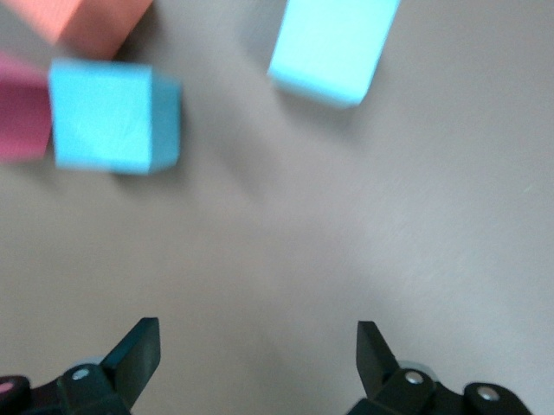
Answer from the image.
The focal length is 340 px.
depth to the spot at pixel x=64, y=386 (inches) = 4
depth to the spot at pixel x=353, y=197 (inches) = 11
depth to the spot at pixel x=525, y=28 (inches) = 10
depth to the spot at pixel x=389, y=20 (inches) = 7
